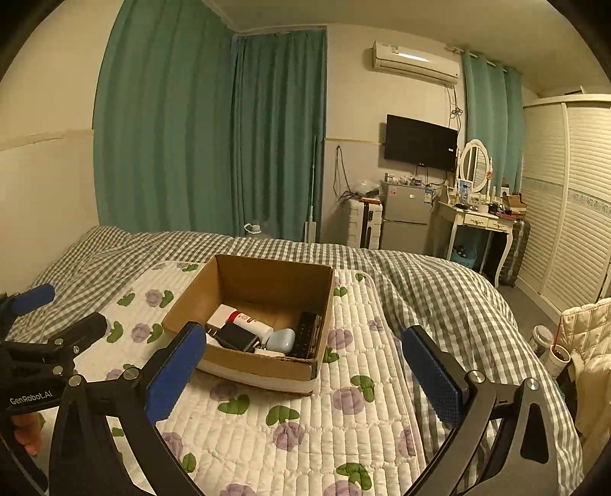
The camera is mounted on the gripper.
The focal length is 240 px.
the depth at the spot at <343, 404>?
Maybe 0.276 m.
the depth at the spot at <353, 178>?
Maybe 2.127 m.
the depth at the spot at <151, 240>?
Maybe 0.677 m.
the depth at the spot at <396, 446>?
Maybe 0.199 m.
